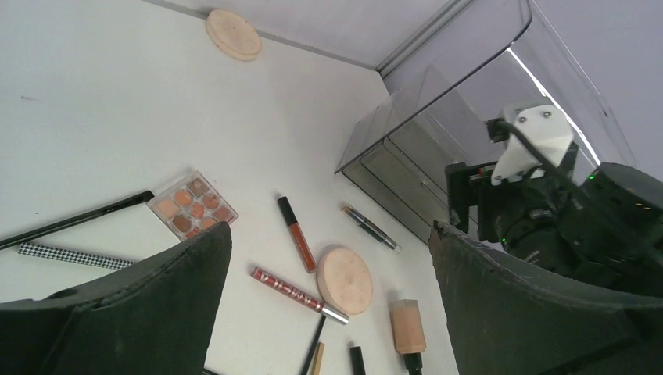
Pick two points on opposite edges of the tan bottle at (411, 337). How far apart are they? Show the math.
Physical span ≈ 3.9 cm
Opposite edges: (394, 340), (423, 335)
Span in pixels = √((423 - 394)² + (340 - 335)²) = 29 px
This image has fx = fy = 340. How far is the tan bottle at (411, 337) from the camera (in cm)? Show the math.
Distance from the camera = focal length · physical span / span in pixels = 340 · 3.9 / 29 = 45.7 cm
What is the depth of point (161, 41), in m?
0.431
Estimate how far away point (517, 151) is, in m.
0.289
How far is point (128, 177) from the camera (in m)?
0.331
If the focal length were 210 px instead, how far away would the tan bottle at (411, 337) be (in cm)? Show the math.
Distance from the camera = focal length · physical span / span in pixels = 210 · 3.9 / 29 = 28.2 cm
